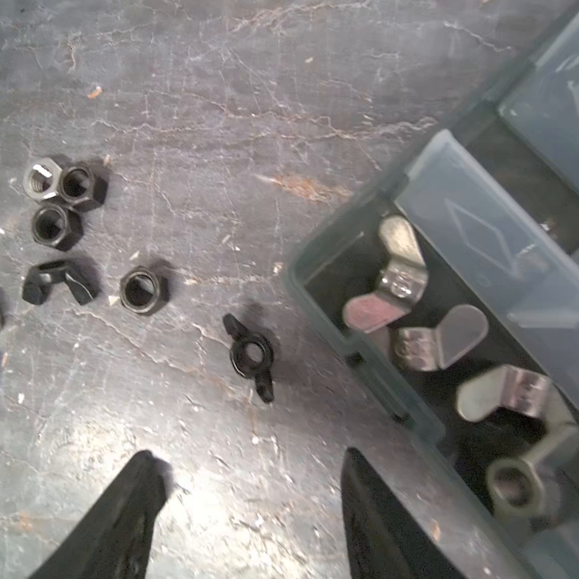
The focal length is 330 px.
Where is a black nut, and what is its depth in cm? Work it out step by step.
Pixel: (56, 221)
Opposite edges: (32, 218), (82, 234)
Size in pixels = √((82 − 32)² + (234 − 218)²) = 52 px
Real size ≈ 2.6 cm
Depth = focal length × real size ÷ size in pixels = 330 × 2.6 ÷ 52 = 16.5 cm
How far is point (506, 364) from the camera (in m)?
0.150
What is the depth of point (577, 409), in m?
0.145
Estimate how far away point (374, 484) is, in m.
0.078
